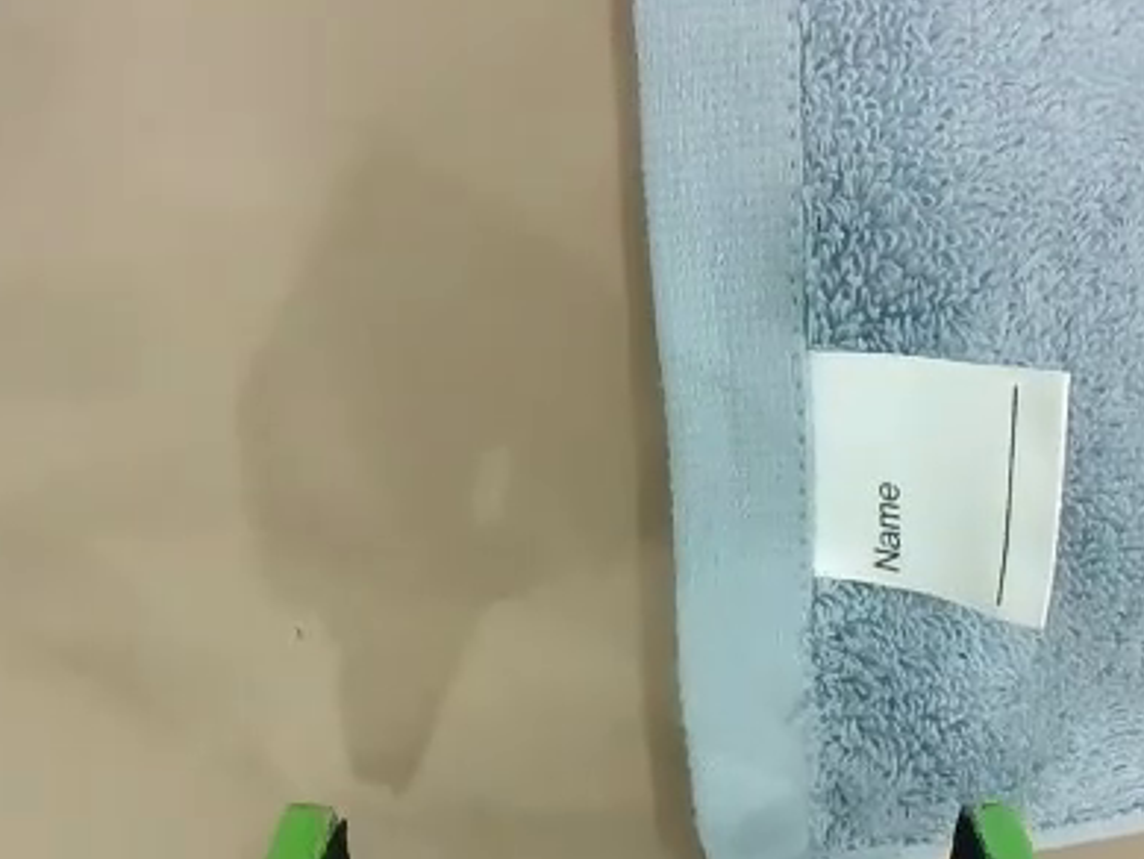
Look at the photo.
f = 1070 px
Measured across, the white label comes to 3.1 centimeters.
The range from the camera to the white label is 13.0 centimeters.
